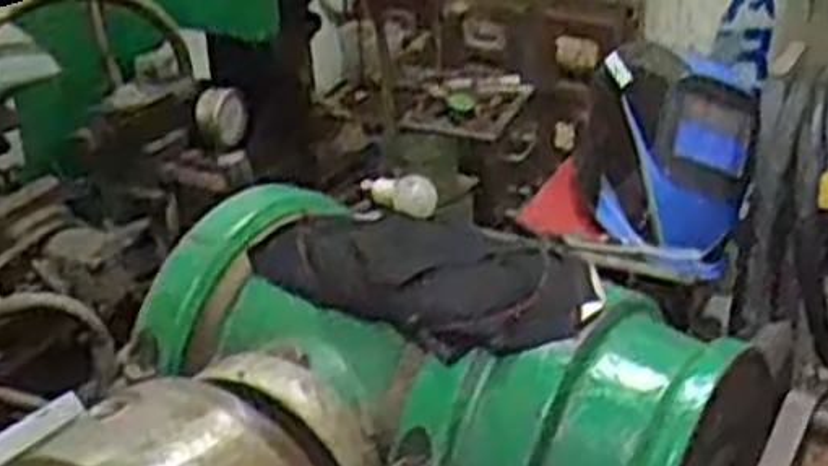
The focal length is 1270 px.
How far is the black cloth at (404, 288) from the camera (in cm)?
70.2
